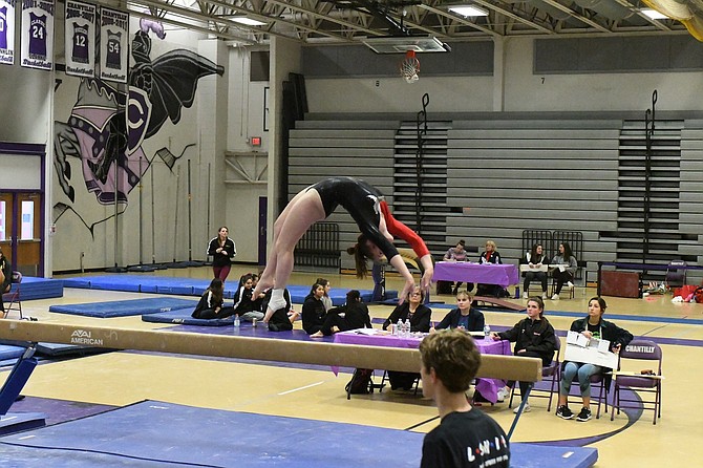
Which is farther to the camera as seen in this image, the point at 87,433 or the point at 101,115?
the point at 101,115

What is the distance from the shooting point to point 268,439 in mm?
7719

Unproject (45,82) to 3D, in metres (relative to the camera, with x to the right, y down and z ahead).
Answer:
(-6.73, -3.34, 21.39)

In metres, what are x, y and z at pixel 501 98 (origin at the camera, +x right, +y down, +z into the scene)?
(3.72, -3.38, 24.22)

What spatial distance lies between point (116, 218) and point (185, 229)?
2740 millimetres

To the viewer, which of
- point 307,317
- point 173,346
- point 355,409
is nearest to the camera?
point 173,346

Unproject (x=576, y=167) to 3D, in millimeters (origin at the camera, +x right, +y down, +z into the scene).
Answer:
(5338, -1580, 23062)

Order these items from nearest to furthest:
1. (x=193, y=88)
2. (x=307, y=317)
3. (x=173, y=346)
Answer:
1. (x=173, y=346)
2. (x=307, y=317)
3. (x=193, y=88)

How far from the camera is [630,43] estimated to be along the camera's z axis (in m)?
23.0

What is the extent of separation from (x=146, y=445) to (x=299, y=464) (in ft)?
4.35

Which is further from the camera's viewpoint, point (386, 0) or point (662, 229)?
point (662, 229)

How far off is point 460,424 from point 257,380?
818 cm

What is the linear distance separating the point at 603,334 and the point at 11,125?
52.1 ft

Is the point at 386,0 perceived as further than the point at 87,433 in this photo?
Yes

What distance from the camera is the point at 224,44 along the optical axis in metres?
27.5

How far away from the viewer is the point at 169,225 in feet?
86.7

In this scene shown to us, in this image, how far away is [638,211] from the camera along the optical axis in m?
22.5

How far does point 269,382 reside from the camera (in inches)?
444

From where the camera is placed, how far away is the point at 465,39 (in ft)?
80.5

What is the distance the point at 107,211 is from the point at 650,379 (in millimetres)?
17391

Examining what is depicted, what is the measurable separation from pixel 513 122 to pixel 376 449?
17.3m

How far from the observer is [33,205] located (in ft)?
69.1

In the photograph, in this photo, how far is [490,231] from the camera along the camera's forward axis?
2395 cm
